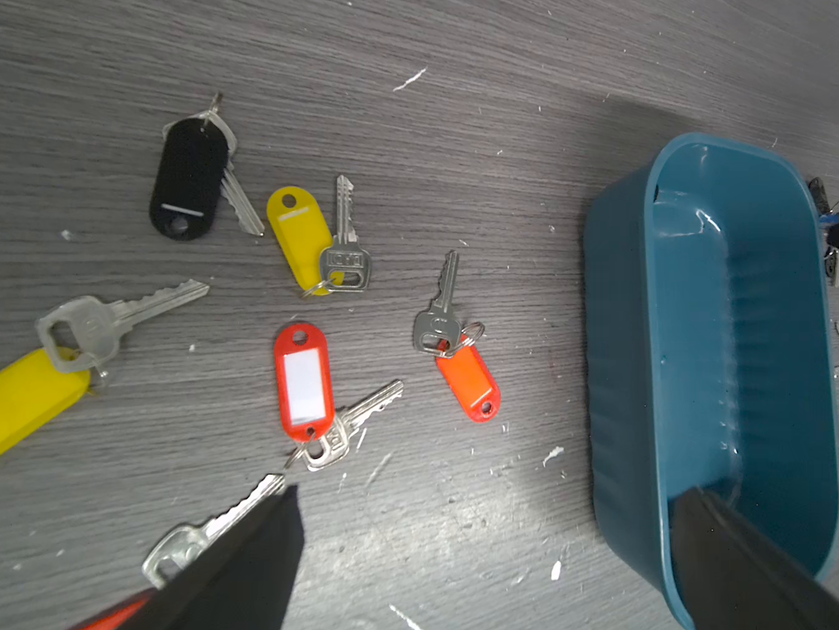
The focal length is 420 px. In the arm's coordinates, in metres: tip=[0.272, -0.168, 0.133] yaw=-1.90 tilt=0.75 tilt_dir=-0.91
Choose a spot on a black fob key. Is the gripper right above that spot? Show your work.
Black fob key: at (196, 151)
Going straight down, the gripper lands at: (363, 430)
Error right in the picture ≈ -0.075 m
Error up in the picture ≈ 0.113 m
Picture right, in the arm's axes = (cos(yaw), sin(yaw)) = (cos(-1.90), sin(-1.90)) = (-0.323, -0.946)
Picture up, in the arm's axes = (-sin(yaw), cos(yaw)) = (0.946, -0.323)
Move = error right × picture right + error up × picture up = -0.075 × (-0.323, -0.946) + 0.113 × (0.946, -0.323) = (0.131, 0.034) m
New position = tip + move = (0.272, -0.168) + (0.131, 0.034) = (0.403, -0.134) m
Length of the move = √(0.131² + 0.034²) = 0.135 m
Lined up (within 0.02 m)? 0.135 ≥ 0.02, so no
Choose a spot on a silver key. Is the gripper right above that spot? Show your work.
Silver key: at (180, 547)
Going straight down, the gripper lands at: (363, 430)
Error right in the picture ≈ -0.070 m
Error up in the picture ≈ -0.037 m
Picture right, in the arm's axes = (cos(yaw), sin(yaw)) = (cos(-1.90), sin(-1.90)) = (-0.323, -0.946)
Picture up, in the arm's axes = (-sin(yaw), cos(yaw)) = (0.946, -0.323)
Move = error right × picture right + error up × picture up = -0.070 × (-0.323, -0.946) + (-0.037) × (0.946, -0.323) = (-0.012, 0.078) m
New position = tip + move = (0.272, -0.168) + (-0.012, 0.078) = (0.260, -0.090) m
Length of the move = √((-0.012)² + 0.078²) = 0.079 m
Lined up (within 0.02 m)? 0.079 ≥ 0.02, so no
